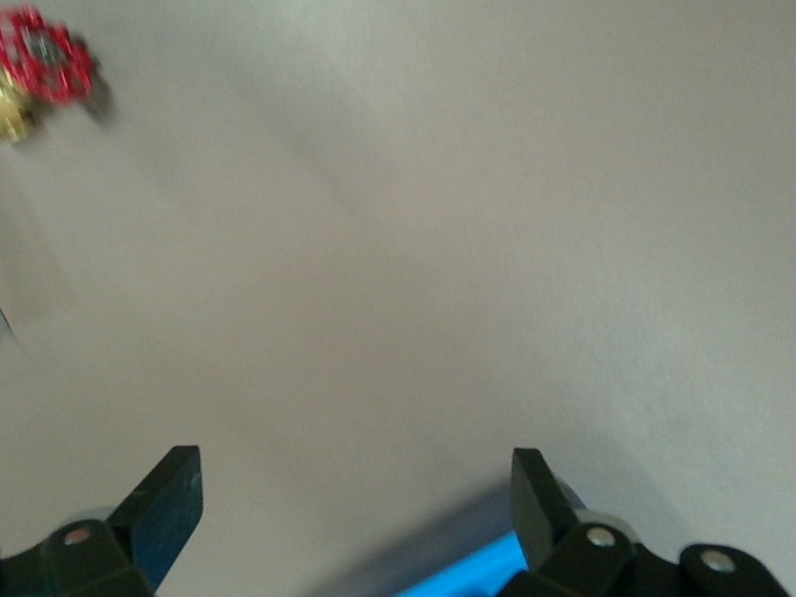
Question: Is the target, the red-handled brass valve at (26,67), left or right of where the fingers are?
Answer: left

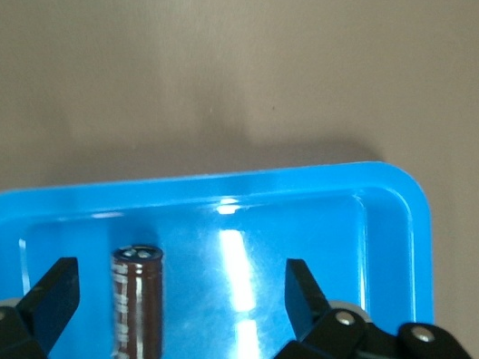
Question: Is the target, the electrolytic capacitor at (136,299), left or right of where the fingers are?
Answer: left

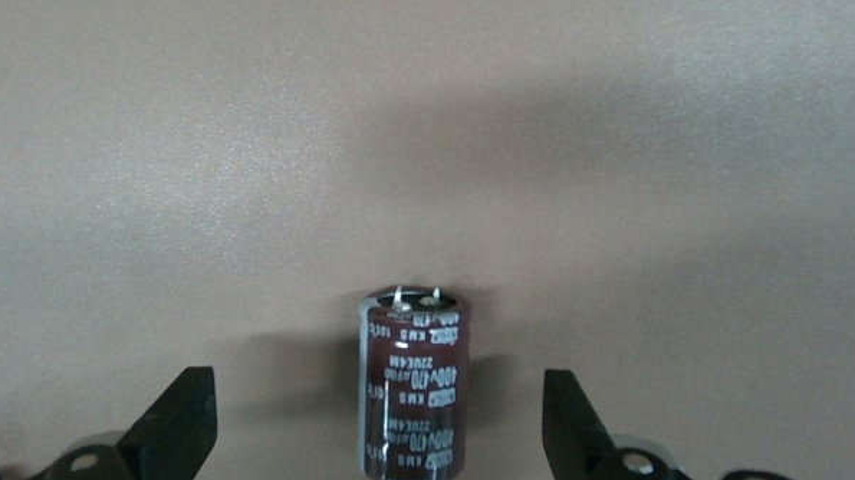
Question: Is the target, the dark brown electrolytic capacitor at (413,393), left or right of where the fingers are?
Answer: right

